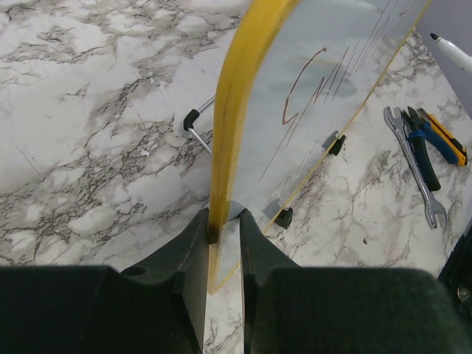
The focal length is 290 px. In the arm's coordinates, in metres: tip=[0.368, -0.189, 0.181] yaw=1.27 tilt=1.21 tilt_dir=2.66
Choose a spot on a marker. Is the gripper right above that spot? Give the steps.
Marker: pixel (461, 59)
Going straight down, the gripper lands at: (225, 217)
Gap right in the image ~ 0.188 m
Gap up in the image ~ 0.135 m
Image right, in the arm's axes = (cos(yaw), sin(yaw)) = (cos(1.27), sin(1.27)) = (0.296, 0.955)
Image up, in the arm's axes = (-sin(yaw), cos(yaw)) = (-0.955, 0.296)
Move = gap right * image right + gap up * image up = 0.188 * (0.296, 0.955) + 0.135 * (-0.955, 0.296) = (-0.073, 0.220) m
Target = tip + move = (0.368, -0.189) + (-0.073, 0.220) = (0.295, 0.031) m
Length of the move = sqrt((-0.073)**2 + 0.220**2) = 0.232 m
Lined up (within 0.02 m)? 0.232 >= 0.02, so no
